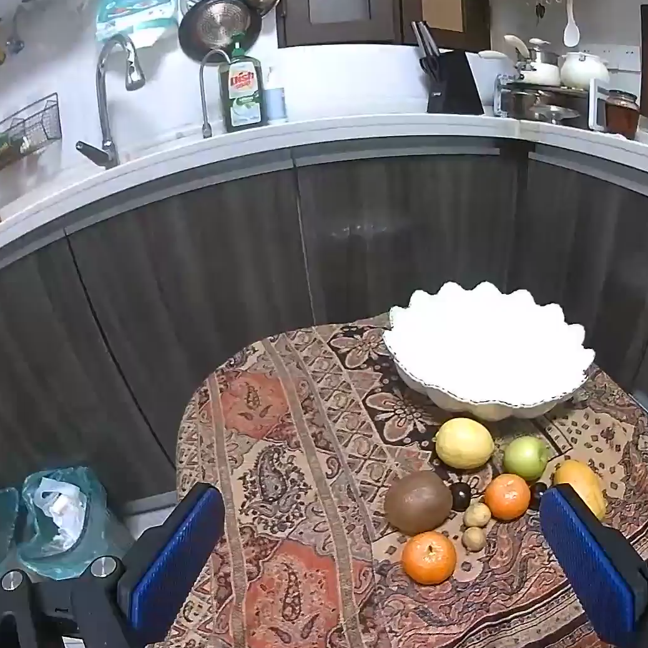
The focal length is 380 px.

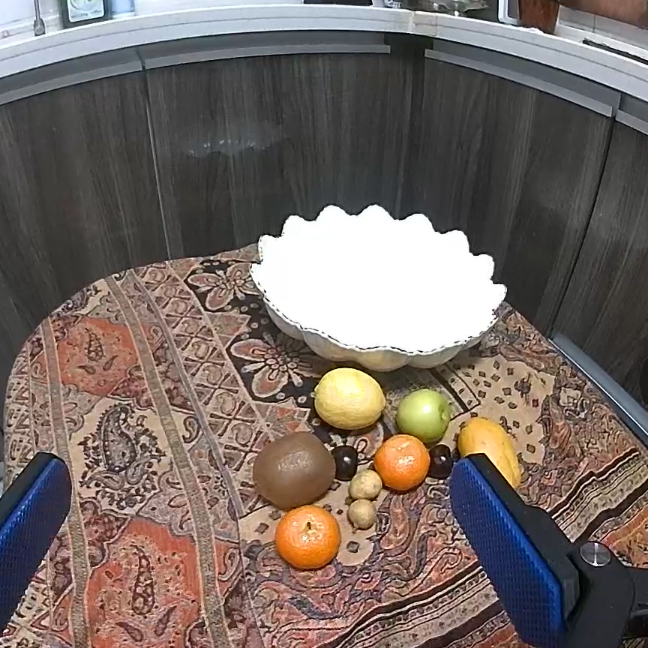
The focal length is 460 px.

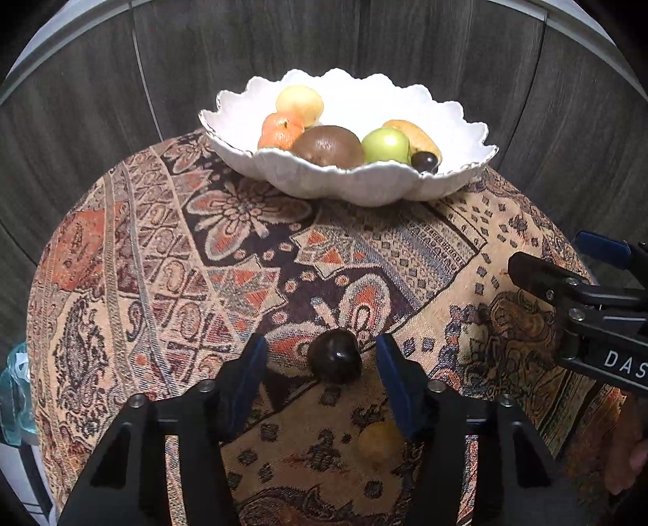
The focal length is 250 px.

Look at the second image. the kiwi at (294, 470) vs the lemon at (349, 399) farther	lemon
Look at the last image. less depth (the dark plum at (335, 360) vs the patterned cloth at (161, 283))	dark plum
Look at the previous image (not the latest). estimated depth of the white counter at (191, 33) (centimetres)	51
